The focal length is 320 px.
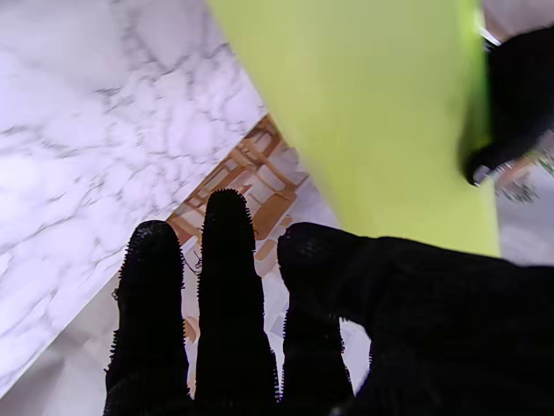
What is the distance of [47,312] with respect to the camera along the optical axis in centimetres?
38.0

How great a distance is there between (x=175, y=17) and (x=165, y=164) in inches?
6.97

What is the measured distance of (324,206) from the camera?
0.81 metres

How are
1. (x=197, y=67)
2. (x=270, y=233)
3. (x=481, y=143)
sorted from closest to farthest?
1. (x=481, y=143)
2. (x=197, y=67)
3. (x=270, y=233)

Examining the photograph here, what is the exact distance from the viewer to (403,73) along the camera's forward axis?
0.21 meters

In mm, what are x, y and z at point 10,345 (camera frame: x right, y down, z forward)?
(-280, 145, 353)

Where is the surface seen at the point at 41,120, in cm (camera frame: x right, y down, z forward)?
(-15.6, -5.8, 22.4)

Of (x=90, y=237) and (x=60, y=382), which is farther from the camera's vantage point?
(x=60, y=382)

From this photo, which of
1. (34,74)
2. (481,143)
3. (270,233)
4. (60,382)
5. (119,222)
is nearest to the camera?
(34,74)

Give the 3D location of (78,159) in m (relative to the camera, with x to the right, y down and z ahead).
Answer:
(-0.162, -0.040, 0.275)

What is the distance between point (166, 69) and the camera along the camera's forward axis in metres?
0.30

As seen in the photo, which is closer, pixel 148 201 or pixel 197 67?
pixel 197 67

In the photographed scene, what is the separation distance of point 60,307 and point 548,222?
3.913 ft

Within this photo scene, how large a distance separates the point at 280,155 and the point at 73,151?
2.078 feet

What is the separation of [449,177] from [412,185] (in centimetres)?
3.1

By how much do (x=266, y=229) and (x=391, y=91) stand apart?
55.8cm

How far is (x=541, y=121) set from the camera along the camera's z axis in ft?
0.73

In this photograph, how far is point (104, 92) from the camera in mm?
254

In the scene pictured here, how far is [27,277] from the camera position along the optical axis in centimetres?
31.0

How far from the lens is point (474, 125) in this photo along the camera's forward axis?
228mm

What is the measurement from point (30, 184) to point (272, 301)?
18.90 inches

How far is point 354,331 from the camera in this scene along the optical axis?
0.62 metres
